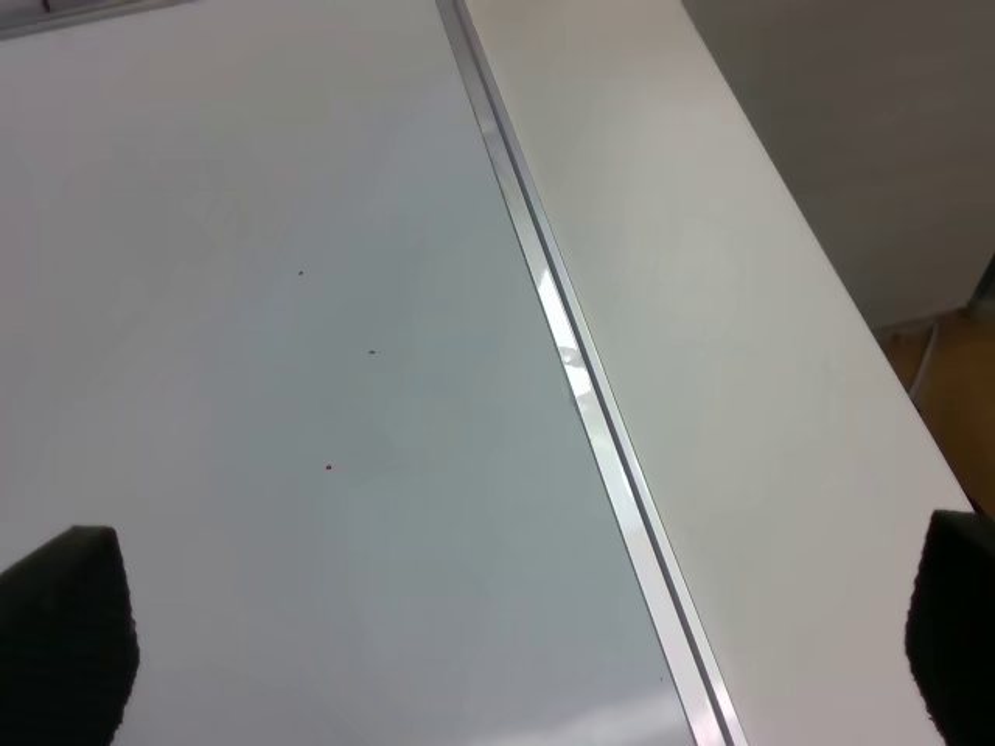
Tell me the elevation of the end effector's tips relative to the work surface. 23.7 centimeters.
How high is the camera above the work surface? 35.1 centimeters.
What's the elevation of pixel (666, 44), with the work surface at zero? 0.0 centimeters.
